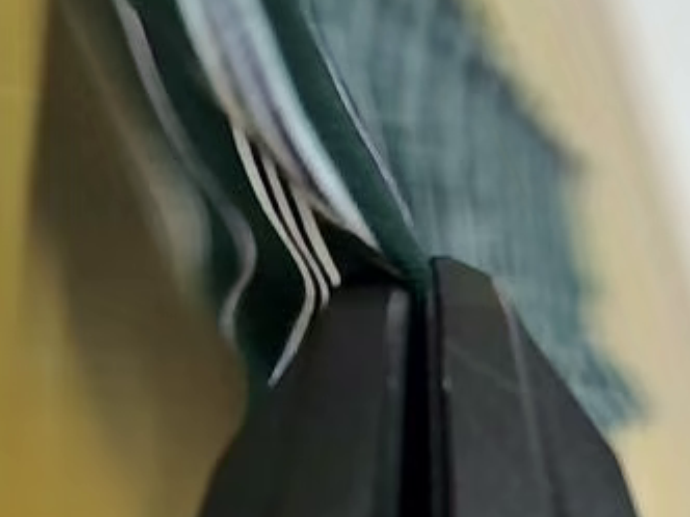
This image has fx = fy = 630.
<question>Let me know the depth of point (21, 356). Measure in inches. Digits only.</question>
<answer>4.8</answer>
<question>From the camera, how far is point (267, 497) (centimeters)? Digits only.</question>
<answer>6.0</answer>
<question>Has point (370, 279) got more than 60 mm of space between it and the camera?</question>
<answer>yes</answer>
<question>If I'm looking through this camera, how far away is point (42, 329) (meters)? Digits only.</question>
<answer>0.125</answer>
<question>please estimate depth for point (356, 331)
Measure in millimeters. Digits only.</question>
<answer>70</answer>
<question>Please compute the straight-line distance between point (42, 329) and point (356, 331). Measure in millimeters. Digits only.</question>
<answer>82</answer>
